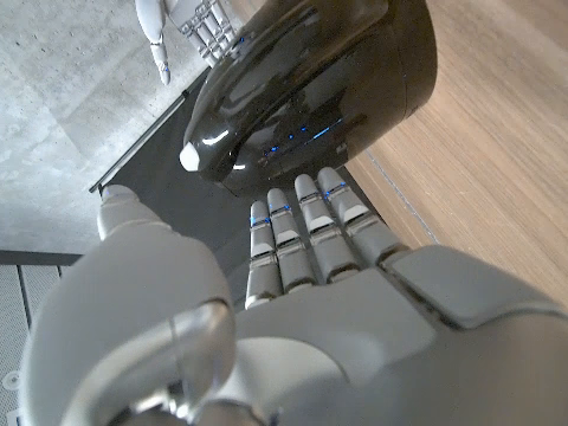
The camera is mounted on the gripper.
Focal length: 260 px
1. In this picture, how far from the camera is point (x=531, y=103)? I need it in cm. Reply in plain English.
Point (x=531, y=103) sits 16.9 cm from the camera.
2. Tell me if point (x=546, y=24) is nearer to the camera than 8 cm. True or false?
false
3. depth of point (x=62, y=178)
I need it in cm. Reply in plain English.
Point (x=62, y=178) is at a depth of 110.4 cm.
4. So how far is point (x=104, y=78) from point (x=548, y=181)? I need it in cm. Reply in plain English.
The actual distance between point (x=104, y=78) and point (x=548, y=181) is close to 117.1 cm.
5. Give the depth of point (x=236, y=226) relative to the camera. I need it in cm. Reply in plain English.
Point (x=236, y=226) is at a depth of 86.2 cm.
